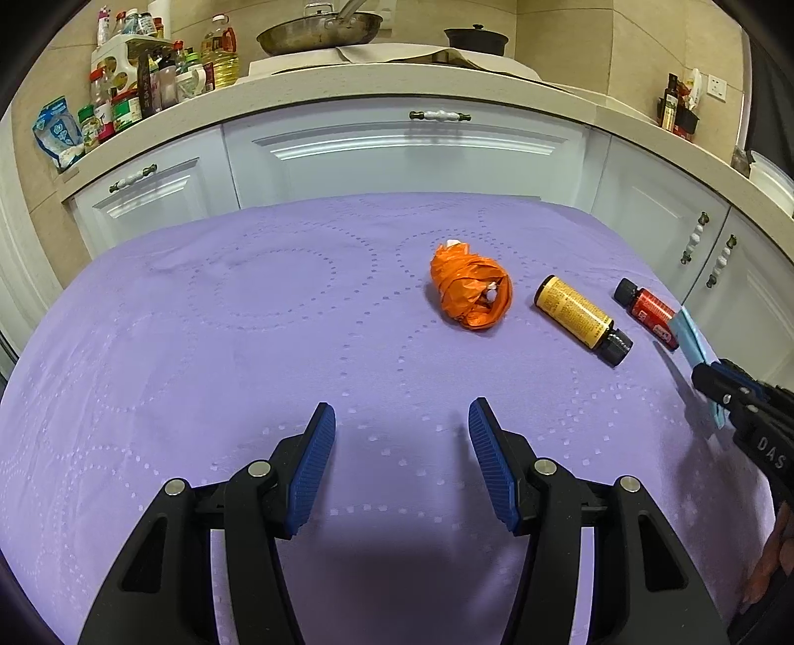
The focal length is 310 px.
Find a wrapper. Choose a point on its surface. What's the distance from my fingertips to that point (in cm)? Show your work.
Where the fingertips would meet: at (401, 413), depth ≈ 13.1 cm
Wrapper: at (470, 291), depth ≈ 16.5 cm
Forward = object depth - fingertip depth = 16.5 - 13.1 = 3.4 cm
Right of the fingertips ≈ 3.8 cm
Down from the fingertips ≈ -5.8 cm
Straight-line distance = √(forward² + right² + down²) = √(3.4² + 3.8² + (-5.8)²) = 7.7 cm
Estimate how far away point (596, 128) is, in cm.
50.3
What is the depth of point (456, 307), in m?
0.174
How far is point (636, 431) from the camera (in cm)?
12.9
